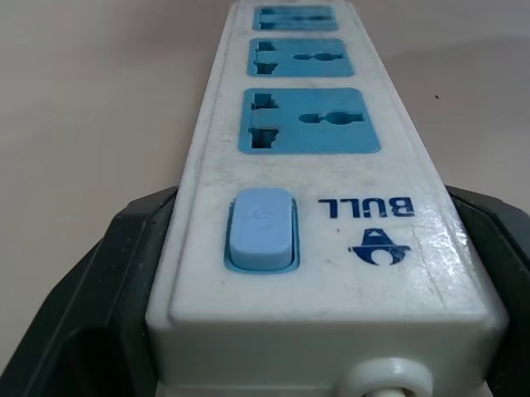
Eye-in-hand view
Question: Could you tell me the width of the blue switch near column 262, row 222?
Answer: The blue switch near column 262, row 222: about 1.1 centimetres.

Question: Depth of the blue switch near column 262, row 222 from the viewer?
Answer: It's about 7.7 centimetres away.

